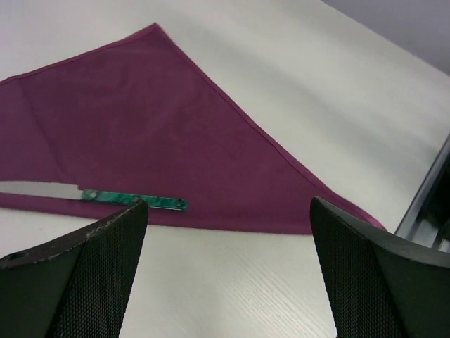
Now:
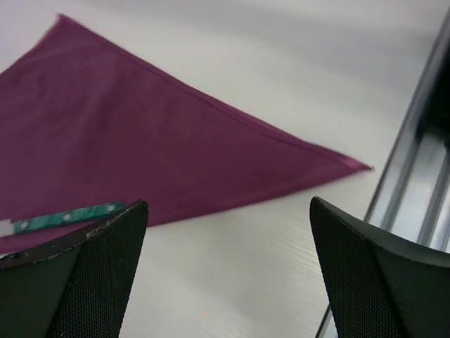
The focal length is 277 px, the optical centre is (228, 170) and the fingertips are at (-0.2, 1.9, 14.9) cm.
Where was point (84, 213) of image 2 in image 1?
[151, 201]
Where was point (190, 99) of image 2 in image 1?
[251, 131]
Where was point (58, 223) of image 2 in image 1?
[125, 202]
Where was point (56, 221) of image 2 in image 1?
[124, 200]
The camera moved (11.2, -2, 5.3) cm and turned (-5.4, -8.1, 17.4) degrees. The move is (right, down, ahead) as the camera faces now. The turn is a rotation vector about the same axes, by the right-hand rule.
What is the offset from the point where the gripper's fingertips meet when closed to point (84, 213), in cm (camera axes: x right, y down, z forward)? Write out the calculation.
Same point in image 1: (151, 201)
Lens distortion: small
Without the rotation = (151, 201) rotated by (5.4, 8.1, -17.4) degrees = (200, 190)
Disparity in x = 200 - 84 = 116 px
Pixels from centre = 200 - 228 = -28 px
Depth = (focal length * move right - pixels from centre * move ahead) / disparity = (277 * 11.2 - (-28) * 5.3) / 116 = (3102.4 - (-148.4)) / 116 = 3250.8 / 116 = 28.0 cm
Right of the camera: about -14.8 cm
Down from the camera: about 4.4 cm
Offset = (right, down, depth) - fingertips = (-14.8, 4.4, 28.0) - (-0.2, 1.9, 14.9) = (-14.6, 2.5, 13.1) cm
Would closing now pinch that exact spot? no
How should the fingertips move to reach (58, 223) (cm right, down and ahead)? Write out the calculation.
Same point in image 1: (125, 202)
Lens distortion: small
Without the rotation = (125, 202) rotated by (5.4, 8.1, -17.4) degrees = (177, 198)
Disparity in x = 177 - 58 = 119 px
Pixels from centre = 177 - 228 = -51 px
Depth = (focal length * move right - pixels from centre * move ahead) / disparity = (277 * 11.2 - (-51) * 5.3) / 119 = (3102.4 - (-270.3)) / 119 = 3372.7 / 119 = 28.3 cm
Right of the camera: about -17.7 cm
Down from the camera: about 5.5 cm
Offset = (right, down, depth) - fingertips = (-17.7, 5.5, 28.3) - (-0.2, 1.9, 14.9) = (-17.5, 3.6, 13.4) cm
Would closing now pinch that exact spot? no
